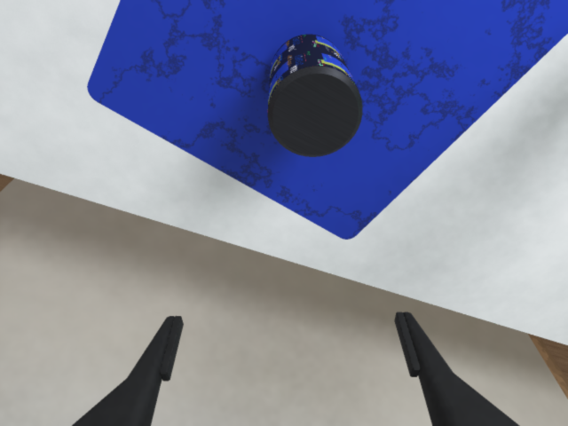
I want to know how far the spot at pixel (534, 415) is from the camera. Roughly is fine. approx. 89 cm
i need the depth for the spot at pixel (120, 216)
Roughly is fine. approx. 84 cm
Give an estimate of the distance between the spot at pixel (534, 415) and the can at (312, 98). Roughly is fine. approx. 99 cm
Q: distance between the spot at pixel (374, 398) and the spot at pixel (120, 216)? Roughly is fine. approx. 65 cm
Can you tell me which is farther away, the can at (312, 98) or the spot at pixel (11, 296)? the spot at pixel (11, 296)
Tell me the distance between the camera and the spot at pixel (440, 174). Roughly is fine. approx. 46 cm
